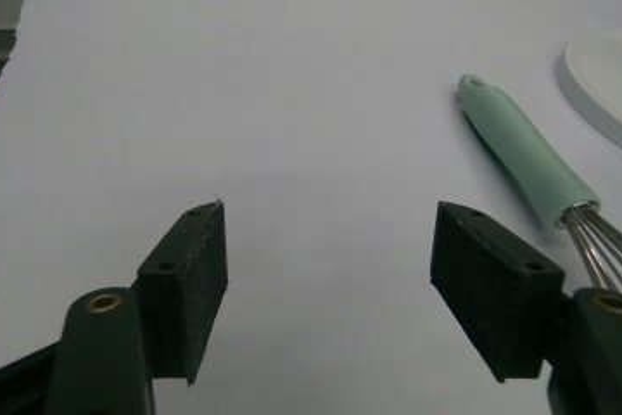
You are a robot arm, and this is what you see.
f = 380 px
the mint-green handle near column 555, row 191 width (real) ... 0.02 m
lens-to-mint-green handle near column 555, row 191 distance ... 0.17 m
